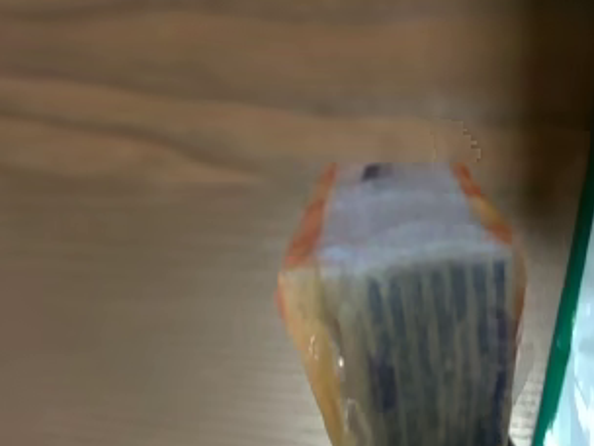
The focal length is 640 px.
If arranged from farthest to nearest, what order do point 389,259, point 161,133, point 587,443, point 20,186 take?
point 20,186 > point 161,133 > point 587,443 > point 389,259

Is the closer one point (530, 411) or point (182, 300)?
point (530, 411)

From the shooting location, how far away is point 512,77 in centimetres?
16.1

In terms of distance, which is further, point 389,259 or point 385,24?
point 385,24

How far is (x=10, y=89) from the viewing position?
0.228 metres

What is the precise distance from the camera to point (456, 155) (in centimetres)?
17.1

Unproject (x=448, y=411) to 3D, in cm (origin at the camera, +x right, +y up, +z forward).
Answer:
(1.6, -2.0, 6.6)

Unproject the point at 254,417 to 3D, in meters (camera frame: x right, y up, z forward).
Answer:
(-0.014, -0.067, 0.219)

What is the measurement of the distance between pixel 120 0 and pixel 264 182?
6.8 cm

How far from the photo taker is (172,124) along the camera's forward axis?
0.206m

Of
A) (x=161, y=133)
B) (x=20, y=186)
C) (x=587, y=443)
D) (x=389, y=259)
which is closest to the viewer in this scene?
(x=389, y=259)

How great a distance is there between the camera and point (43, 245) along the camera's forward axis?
23.8 centimetres

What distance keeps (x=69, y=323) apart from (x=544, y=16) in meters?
0.189

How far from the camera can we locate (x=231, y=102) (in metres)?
0.196

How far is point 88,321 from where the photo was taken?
239 millimetres

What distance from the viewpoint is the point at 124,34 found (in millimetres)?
206

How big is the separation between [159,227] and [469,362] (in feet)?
0.539

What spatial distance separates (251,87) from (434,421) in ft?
0.468

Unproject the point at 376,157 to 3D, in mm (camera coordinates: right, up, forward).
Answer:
(23, 19, 181)

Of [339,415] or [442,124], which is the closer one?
[339,415]

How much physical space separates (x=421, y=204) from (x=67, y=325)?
0.193 metres

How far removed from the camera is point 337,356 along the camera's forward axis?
0.068 m

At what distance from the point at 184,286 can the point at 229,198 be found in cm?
3.6
